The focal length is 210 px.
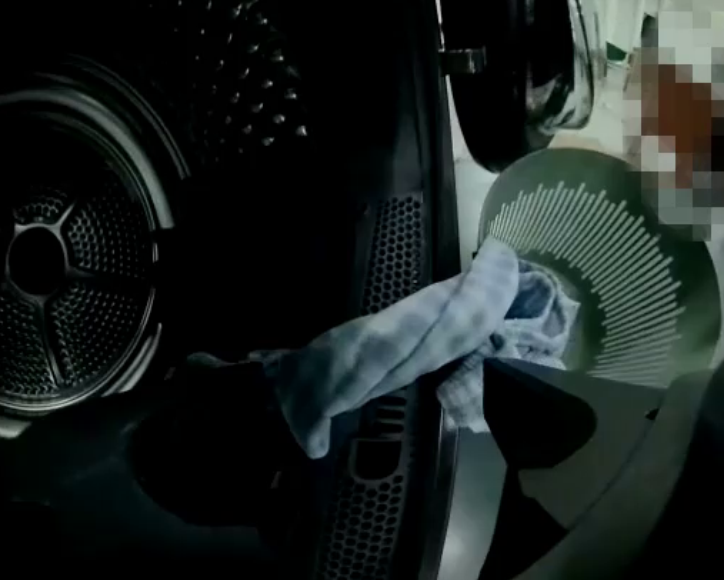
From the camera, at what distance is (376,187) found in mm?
162

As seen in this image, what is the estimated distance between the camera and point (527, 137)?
0.166 m

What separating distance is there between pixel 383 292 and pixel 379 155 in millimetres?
105

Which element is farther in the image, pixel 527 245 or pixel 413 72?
pixel 527 245

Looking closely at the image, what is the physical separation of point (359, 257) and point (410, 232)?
0.142 feet

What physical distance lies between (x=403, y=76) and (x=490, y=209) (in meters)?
0.177

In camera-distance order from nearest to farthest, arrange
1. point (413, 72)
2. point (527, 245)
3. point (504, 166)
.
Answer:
point (413, 72) < point (504, 166) < point (527, 245)

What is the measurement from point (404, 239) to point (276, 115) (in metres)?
0.244

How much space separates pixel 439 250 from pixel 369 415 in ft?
0.390

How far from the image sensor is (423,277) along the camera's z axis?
0.501 ft

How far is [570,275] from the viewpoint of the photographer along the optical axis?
36.0 cm

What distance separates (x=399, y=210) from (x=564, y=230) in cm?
38.9

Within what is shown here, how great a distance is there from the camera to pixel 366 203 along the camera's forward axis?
0.165m

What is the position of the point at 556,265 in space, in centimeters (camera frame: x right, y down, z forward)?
(43.1, -4.3, 37.7)

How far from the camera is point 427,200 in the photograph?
150mm

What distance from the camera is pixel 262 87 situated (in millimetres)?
187

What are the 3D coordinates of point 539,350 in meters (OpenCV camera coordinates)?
(0.105, 0.040, 0.107)

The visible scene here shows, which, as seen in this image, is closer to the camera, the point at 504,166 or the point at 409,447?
the point at 409,447

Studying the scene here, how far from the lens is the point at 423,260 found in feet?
0.505

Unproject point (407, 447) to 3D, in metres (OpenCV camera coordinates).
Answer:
(0.026, 0.097, 0.118)

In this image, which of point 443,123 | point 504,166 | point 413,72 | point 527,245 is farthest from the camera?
point 527,245

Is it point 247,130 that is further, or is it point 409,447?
point 247,130

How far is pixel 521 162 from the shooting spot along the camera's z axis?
20.1 cm
